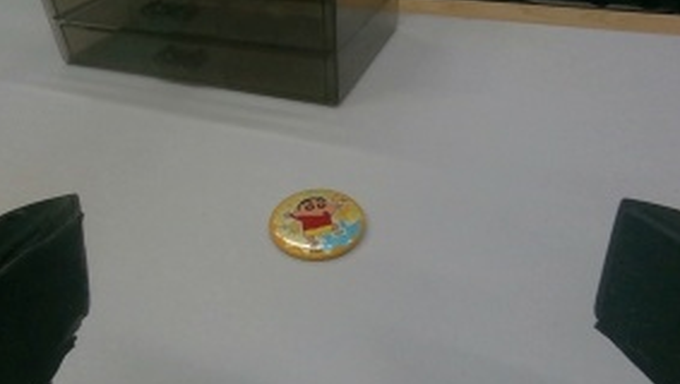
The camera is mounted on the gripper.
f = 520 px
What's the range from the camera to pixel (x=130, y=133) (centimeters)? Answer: 31.3
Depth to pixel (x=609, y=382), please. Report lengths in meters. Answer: 0.186
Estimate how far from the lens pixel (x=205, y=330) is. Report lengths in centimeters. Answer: 20.1
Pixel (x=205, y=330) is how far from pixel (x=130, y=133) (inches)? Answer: 6.4
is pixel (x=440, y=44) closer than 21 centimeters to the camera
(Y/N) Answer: N
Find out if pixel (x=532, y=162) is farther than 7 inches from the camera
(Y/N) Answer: Y
